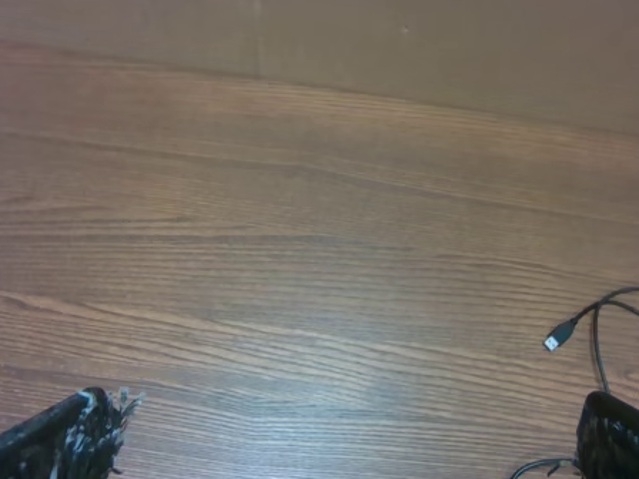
I want to know how far the spot at x=612, y=200 is from the camera. In metres, please. Answer in a sentence. -> The spot at x=612, y=200 is at a depth of 0.602 metres.
What's the z-distance of the spot at x=410, y=351 from the camera? In metres, please. Answer in a sentence. -> In this image, the depth of the spot at x=410, y=351 is roughly 0.482 metres.
Estimate the camera's range to the spot at x=507, y=110. In metres, please. Answer in a sentence. -> In camera coordinates, the spot at x=507, y=110 has a depth of 0.674 metres.
